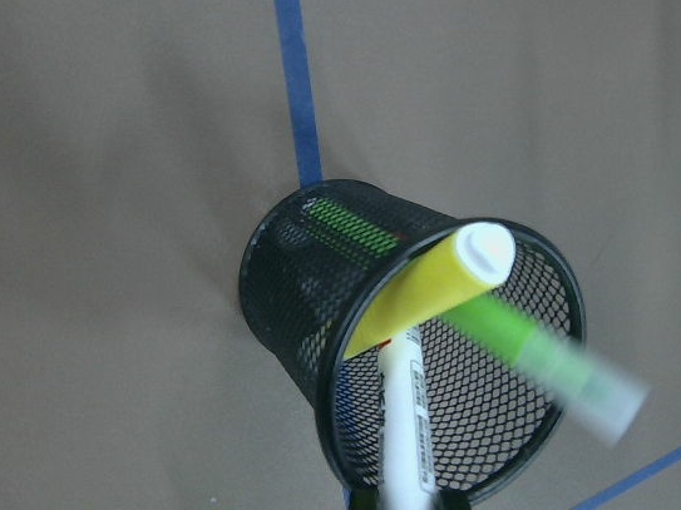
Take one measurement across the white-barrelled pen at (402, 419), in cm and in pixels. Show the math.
Physical size ≈ 1.4 cm
Opposite edges: (384, 419), (429, 419)
Size in the image = 429 − 384 = 45 px
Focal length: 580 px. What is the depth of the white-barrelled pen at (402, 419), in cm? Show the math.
Depth = focal length × physical size ÷ size in the image = 580 × 1.4 ÷ 45 = 18.0 cm
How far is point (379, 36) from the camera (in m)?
0.235
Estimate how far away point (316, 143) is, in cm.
23.3
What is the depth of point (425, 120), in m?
0.252
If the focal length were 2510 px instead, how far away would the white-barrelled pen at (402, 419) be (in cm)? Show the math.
Depth = focal length × physical size ÷ size in the image = 2510 × 1.4 ÷ 45 = 78.1 cm
